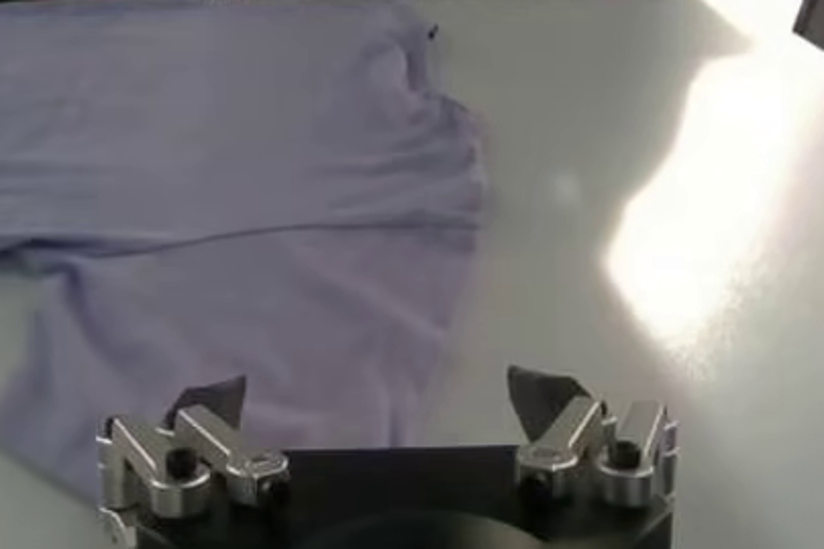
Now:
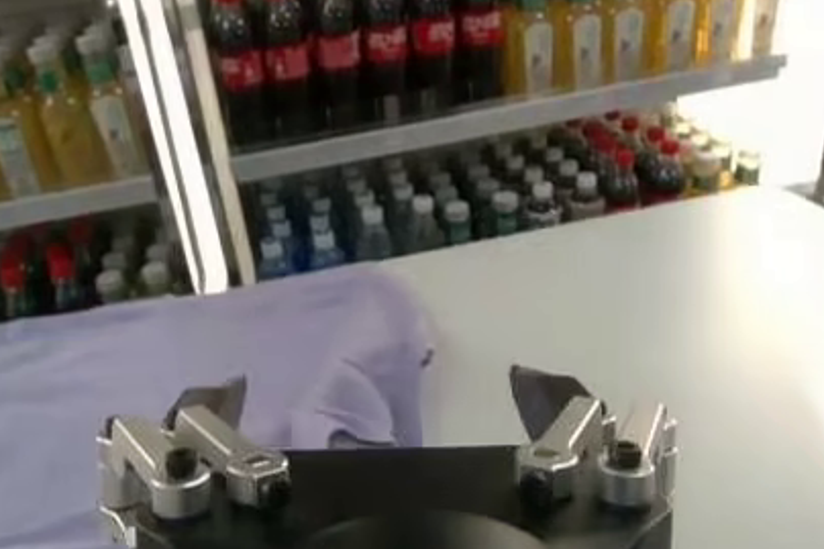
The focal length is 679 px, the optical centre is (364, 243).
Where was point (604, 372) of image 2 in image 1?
[538, 71]
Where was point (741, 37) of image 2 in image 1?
out of view
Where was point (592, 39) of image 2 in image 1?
out of view
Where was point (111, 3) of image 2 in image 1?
out of view
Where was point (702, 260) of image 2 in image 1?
[637, 23]
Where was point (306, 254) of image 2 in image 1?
hidden
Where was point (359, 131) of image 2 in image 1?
out of view
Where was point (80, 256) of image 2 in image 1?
hidden
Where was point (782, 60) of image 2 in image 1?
out of view
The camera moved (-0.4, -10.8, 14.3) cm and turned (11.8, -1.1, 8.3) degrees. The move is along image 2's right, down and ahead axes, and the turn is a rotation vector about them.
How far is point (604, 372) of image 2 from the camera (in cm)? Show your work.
In image 1: (538, 71)
Lens distortion: small
Corrected for the turn = (538, 71) rotated by (-11.8, 1.1, -8.3) degrees = (530, 190)
Parallax in y = 190 - 372 = -182 px
Pixels from centre = 190 - 243 = -53 px
Depth = (focal length × move down - pixels from centre × move ahead) / parallax = (679 × (-10.8) - (-53) × 14.3) / (-182) = (-7333.2 - (-757.9)) / (-182) = -6575.3 / (-182) = 36.1 cm
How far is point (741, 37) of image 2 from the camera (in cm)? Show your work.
In image 1: out of view, so can't triangulate
Depth ≈ 104.5 cm
